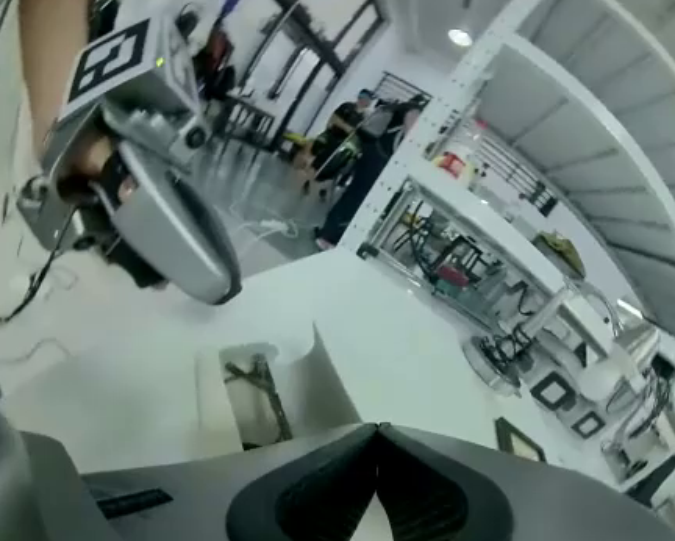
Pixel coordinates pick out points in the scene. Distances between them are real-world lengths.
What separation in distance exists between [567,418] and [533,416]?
753mm

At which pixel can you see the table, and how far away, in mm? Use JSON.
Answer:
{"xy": [397, 327], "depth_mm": 362}

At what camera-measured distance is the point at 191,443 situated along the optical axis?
0.11 metres

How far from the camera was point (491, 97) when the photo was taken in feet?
2.10

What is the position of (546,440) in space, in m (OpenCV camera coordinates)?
(0.387, 0.317, 0.266)

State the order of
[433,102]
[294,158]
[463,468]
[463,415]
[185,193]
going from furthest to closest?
1. [294,158]
2. [433,102]
3. [463,415]
4. [185,193]
5. [463,468]

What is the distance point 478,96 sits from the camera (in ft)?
2.25

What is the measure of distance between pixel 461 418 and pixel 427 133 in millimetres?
552

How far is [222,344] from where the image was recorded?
184 mm

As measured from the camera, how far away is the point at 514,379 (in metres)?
0.35

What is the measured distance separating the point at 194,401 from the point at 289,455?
0.10m

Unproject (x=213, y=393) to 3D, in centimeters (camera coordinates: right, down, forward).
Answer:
(-8.0, 7.3, 13.0)

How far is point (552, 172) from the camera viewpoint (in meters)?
0.73

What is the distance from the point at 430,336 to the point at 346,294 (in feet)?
0.59

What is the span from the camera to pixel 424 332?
1.302 ft

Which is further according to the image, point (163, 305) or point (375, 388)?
point (375, 388)

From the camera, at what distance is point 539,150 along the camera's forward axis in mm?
686

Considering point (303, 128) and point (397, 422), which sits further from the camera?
point (303, 128)
